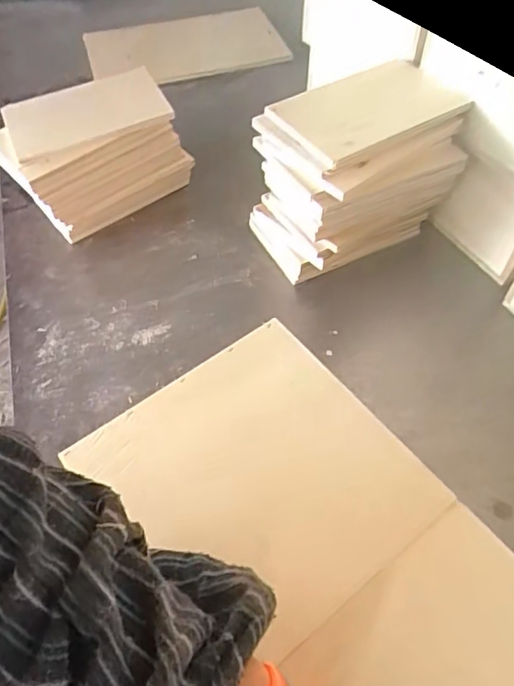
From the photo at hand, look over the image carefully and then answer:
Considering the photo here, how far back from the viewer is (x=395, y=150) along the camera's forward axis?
561 mm

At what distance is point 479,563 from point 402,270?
0.41 meters

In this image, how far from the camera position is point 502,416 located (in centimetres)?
55.8

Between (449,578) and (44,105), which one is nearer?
(449,578)

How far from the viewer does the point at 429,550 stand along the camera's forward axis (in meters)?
0.35

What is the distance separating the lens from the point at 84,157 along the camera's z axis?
2.018 ft

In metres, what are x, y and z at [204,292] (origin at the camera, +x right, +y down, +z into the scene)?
(-0.064, -0.061, 0.660)

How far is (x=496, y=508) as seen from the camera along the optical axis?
0.50 m

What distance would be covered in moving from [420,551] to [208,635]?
0.522 feet

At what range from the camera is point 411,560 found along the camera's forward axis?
352 millimetres

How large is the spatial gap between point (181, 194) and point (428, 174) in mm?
332

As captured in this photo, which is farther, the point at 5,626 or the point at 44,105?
the point at 44,105

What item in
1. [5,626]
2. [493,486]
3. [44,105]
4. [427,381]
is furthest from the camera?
[44,105]

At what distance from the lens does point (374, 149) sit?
54.8 cm

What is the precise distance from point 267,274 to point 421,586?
1.382 feet

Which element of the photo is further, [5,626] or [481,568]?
[481,568]

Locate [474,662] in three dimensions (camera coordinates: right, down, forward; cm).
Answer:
(12.5, 18.4, 31.7)

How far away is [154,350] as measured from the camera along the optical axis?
0.60 m

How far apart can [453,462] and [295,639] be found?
27.4 centimetres

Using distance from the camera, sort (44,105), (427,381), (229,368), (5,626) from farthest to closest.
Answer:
(44,105) → (427,381) → (229,368) → (5,626)

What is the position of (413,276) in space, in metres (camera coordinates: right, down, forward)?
(0.196, -0.084, 0.688)

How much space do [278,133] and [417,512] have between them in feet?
1.32

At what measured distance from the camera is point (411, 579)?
34.4cm
